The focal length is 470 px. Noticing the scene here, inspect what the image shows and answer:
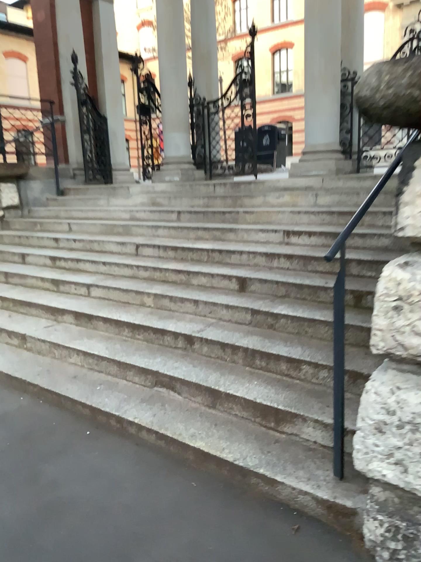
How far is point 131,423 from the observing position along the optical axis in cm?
263

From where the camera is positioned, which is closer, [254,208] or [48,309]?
[48,309]

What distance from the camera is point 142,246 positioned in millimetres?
4695

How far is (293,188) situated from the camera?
16.3 ft

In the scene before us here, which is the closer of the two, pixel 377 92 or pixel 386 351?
pixel 377 92

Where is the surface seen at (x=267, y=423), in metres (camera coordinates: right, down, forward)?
(0.30, 0.78, 2.45)

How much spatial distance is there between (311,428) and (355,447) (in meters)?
0.62

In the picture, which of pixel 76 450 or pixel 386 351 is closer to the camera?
pixel 386 351

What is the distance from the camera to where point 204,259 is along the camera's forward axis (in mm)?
4090

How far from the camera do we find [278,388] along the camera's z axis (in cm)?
259

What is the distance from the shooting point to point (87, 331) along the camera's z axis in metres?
3.65

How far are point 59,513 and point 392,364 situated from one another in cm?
154

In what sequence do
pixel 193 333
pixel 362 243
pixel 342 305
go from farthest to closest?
pixel 362 243
pixel 193 333
pixel 342 305

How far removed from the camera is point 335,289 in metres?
2.38

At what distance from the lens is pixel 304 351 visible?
2.76 m

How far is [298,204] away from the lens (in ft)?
15.0

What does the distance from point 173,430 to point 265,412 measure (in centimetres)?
50

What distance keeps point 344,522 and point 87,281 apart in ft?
10.3

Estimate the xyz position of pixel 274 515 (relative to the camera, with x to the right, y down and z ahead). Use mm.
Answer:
(280, 1044, 2031)

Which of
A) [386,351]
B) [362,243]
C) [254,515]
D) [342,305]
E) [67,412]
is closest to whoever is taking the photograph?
[386,351]

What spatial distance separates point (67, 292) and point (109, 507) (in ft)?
8.46

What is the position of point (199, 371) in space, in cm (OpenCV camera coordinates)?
(-6, 59, 288)

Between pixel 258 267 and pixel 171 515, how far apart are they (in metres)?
2.08
